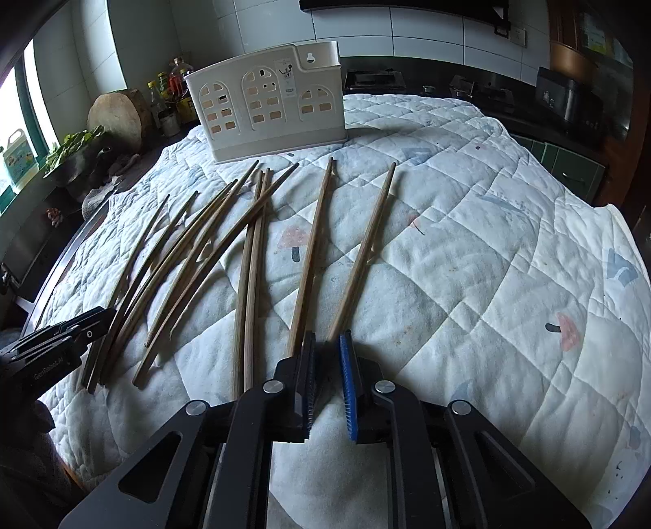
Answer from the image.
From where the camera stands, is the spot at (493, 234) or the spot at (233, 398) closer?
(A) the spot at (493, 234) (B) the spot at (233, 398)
B
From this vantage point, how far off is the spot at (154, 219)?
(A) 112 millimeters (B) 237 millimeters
B
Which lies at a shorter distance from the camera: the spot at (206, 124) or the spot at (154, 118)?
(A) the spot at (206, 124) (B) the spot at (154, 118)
A
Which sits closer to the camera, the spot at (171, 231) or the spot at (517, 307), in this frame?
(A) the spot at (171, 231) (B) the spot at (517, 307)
B
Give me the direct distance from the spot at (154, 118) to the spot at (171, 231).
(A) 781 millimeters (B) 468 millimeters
A
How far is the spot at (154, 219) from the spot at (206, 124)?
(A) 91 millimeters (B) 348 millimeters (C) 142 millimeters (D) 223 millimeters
C
